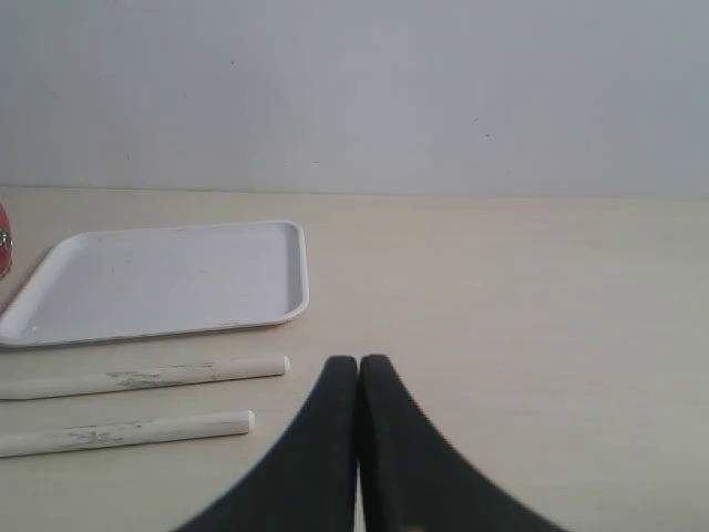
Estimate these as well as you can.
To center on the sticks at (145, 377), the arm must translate left.
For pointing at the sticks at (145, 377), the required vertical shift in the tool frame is down.
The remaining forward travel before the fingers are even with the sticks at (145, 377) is 10 in.
